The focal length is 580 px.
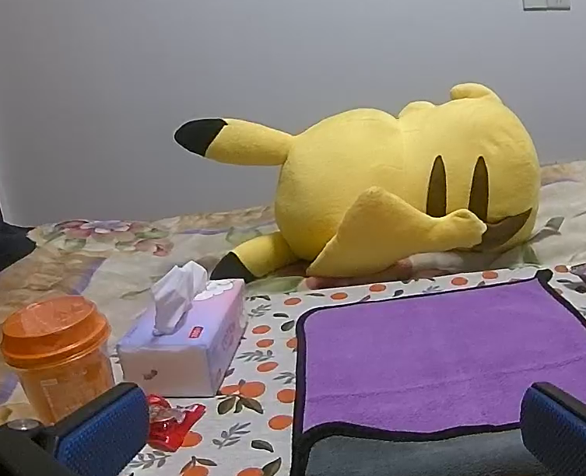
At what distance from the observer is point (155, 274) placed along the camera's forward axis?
36.66 inches

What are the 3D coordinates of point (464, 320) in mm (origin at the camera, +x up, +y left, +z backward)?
(-88, -184, -601)

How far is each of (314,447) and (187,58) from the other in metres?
1.670

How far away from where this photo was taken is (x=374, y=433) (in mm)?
394

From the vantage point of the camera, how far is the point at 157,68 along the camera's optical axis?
6.046ft

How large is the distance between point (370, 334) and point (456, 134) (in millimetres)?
350

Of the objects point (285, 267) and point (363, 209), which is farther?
point (285, 267)

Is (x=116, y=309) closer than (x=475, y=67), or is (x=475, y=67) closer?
(x=116, y=309)

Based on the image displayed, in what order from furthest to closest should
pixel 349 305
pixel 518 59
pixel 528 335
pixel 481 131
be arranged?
pixel 518 59 → pixel 481 131 → pixel 349 305 → pixel 528 335

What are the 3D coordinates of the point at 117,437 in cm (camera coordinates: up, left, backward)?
(-4.6, 4.1, -12.5)

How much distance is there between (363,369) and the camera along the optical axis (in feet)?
1.753

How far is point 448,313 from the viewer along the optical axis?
0.623m

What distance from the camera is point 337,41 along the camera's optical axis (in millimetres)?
1792

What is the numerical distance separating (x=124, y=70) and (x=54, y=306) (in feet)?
5.300

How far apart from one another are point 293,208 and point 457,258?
0.249m

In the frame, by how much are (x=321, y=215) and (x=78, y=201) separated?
146.6cm

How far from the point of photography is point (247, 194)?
196.5 centimetres

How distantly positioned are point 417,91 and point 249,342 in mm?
1414

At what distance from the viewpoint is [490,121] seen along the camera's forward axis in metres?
0.788

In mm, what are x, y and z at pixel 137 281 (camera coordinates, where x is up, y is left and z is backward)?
(-69, 248, -899)

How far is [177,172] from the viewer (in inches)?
76.80

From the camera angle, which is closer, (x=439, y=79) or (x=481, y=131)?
(x=481, y=131)

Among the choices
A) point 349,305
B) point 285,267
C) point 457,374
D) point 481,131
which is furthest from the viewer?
point 285,267
